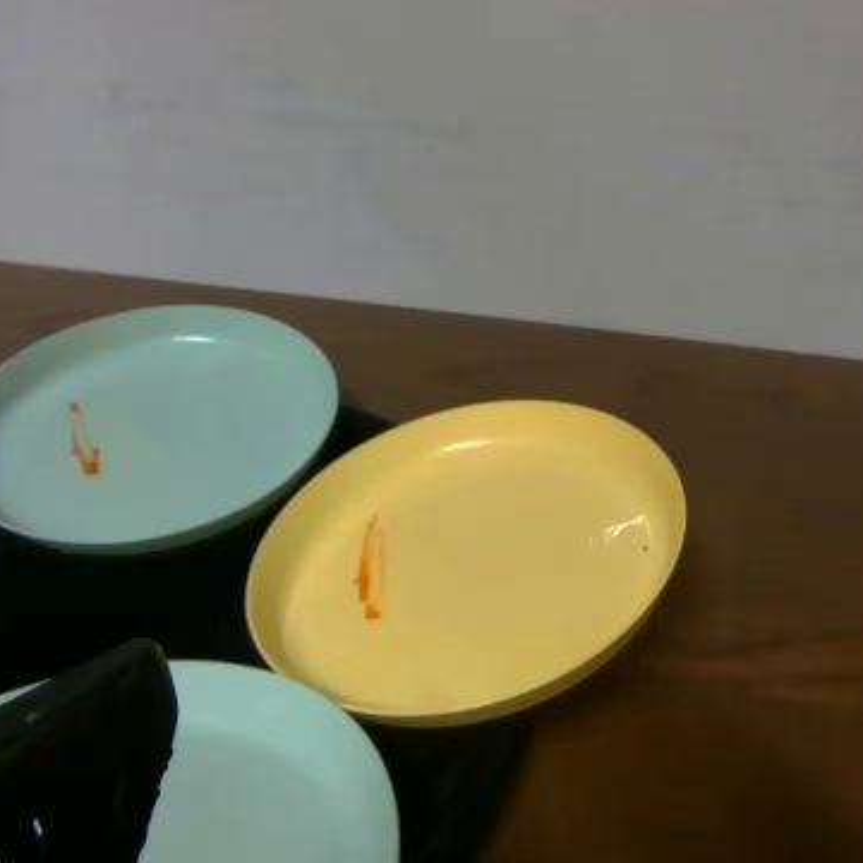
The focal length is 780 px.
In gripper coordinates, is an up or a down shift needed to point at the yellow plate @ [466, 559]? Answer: down
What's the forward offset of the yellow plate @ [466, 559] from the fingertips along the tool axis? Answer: 21.9 cm
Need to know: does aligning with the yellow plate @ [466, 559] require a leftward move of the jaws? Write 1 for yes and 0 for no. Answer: 1
